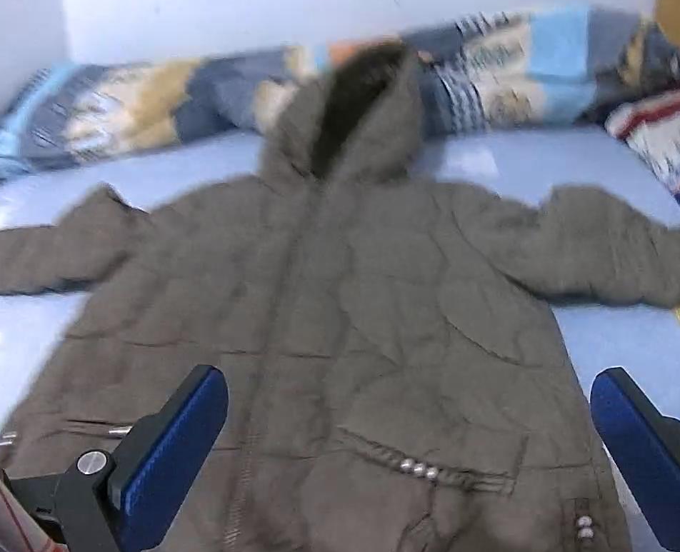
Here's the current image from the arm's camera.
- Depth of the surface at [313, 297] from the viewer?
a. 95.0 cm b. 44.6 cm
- b
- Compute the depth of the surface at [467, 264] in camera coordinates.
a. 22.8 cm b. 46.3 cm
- b
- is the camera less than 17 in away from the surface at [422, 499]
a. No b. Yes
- b
